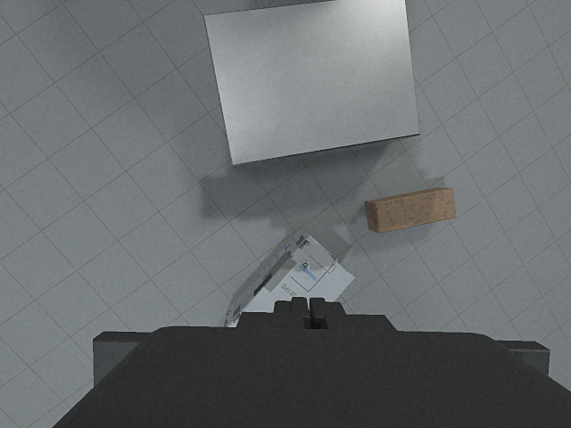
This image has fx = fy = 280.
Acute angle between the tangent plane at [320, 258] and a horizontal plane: 0°
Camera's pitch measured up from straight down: 9°
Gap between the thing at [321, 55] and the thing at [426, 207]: 3.7 cm
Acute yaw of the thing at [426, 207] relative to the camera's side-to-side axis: 10°
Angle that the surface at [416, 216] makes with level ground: 0°
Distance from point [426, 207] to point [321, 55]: 11.6 cm
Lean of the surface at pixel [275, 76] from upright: 90°
